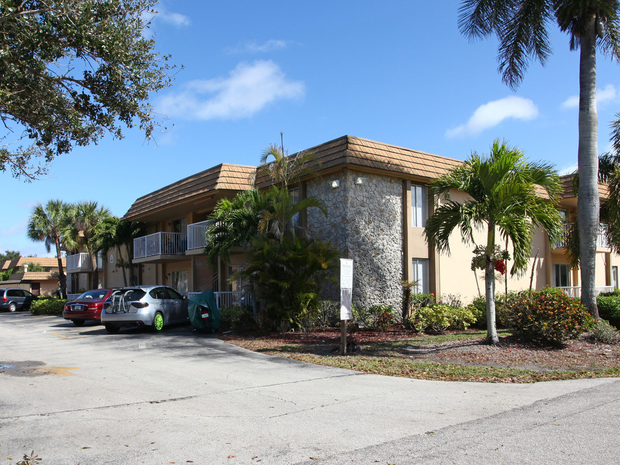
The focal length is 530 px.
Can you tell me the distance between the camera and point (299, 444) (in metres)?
5.33

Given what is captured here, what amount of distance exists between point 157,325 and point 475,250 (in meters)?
9.90

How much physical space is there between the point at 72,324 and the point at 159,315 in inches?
269

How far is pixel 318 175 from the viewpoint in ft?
53.3

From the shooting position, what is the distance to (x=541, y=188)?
21.5m

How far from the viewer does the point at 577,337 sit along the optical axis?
476 inches

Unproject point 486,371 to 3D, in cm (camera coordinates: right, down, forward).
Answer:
(322, 252, 953)

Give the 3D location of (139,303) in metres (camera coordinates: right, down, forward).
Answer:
(-5.20, 2.15, 16.13)

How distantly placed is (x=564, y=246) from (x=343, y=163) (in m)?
12.4

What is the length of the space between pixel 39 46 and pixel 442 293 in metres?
13.7

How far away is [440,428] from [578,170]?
1013cm

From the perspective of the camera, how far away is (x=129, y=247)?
88.3ft

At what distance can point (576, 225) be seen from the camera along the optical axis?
18753 mm

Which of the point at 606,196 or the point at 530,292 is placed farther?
the point at 606,196

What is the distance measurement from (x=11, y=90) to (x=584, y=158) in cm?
1280

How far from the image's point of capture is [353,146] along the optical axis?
616 inches

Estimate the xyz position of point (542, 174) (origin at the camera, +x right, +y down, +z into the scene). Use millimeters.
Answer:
(5337, -1325, 11969)

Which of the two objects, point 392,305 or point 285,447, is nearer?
point 285,447

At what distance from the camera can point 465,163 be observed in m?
12.4

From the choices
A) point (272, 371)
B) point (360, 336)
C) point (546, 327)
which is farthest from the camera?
point (360, 336)

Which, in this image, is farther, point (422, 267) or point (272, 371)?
point (422, 267)

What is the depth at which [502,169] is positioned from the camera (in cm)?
1137

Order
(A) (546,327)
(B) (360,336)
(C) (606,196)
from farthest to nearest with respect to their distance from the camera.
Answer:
(C) (606,196) → (B) (360,336) → (A) (546,327)
